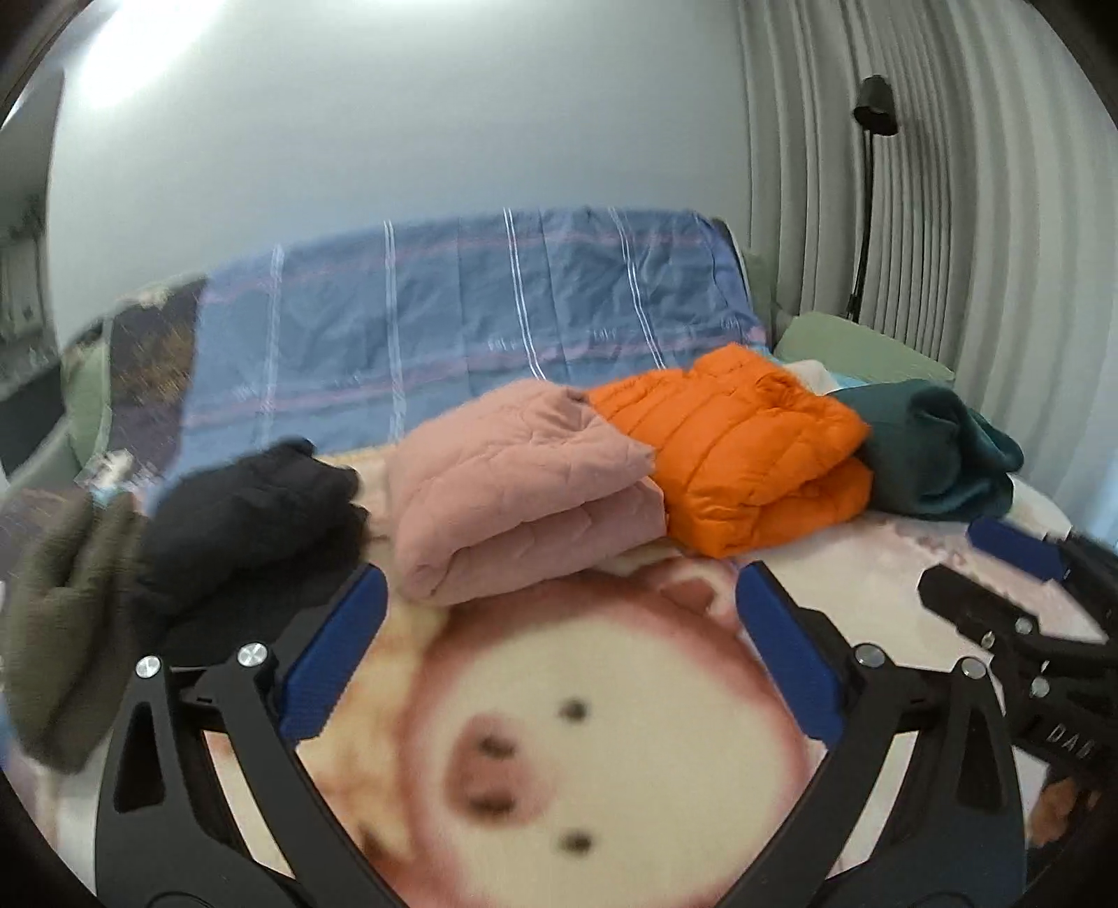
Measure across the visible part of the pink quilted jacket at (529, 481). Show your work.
True span ≈ 21.2 cm
Endpoints: (390, 524), (647, 446)
Span in pixels = √((647 − 390)² + (524 − 446)²) = 269 px
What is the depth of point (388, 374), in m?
0.895
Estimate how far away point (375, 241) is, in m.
0.923
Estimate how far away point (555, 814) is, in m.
0.170
